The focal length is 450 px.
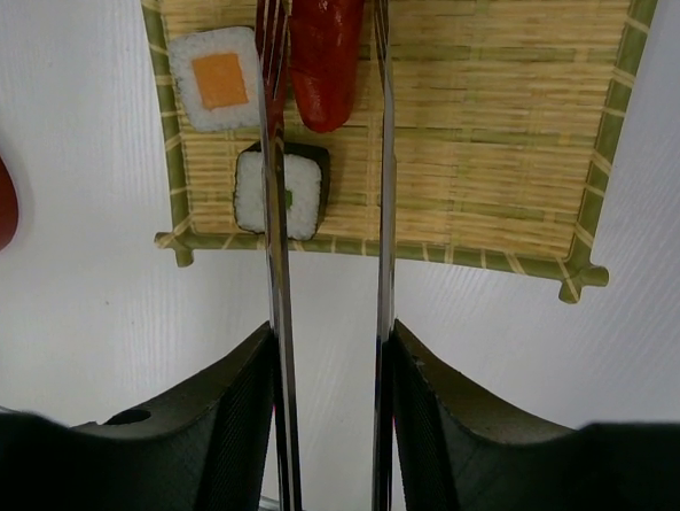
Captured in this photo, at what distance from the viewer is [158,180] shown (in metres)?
0.26

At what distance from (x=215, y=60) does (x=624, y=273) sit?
0.728 feet

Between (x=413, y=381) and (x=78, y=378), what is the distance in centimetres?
34.9

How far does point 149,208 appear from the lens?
0.869 feet

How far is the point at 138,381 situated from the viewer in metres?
0.34

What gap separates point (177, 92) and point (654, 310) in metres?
0.27

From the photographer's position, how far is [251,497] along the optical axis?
9.3cm

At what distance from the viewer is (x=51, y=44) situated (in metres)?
0.23

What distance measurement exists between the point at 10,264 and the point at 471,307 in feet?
1.01

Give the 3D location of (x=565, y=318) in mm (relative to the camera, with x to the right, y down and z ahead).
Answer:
(124, 35, 245)

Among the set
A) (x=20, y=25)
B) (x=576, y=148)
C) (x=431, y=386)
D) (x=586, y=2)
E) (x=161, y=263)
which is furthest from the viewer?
(x=161, y=263)

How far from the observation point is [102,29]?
0.22 metres

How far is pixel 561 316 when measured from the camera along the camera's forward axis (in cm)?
24.5

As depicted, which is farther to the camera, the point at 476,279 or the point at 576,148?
the point at 476,279

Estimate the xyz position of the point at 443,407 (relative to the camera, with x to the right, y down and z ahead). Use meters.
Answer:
(0.018, 0.027, 0.079)

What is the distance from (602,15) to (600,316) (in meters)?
0.15

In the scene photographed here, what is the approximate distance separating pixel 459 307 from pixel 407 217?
0.211 ft

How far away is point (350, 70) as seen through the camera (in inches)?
7.48

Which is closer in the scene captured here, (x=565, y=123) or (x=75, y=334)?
(x=565, y=123)

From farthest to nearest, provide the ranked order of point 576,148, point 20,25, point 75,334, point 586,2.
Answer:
point 75,334 → point 20,25 → point 576,148 → point 586,2

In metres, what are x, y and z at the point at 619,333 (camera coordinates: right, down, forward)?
(0.154, 0.043, 0.243)

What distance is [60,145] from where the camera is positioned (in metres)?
0.26

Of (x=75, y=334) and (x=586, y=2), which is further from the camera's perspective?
(x=75, y=334)
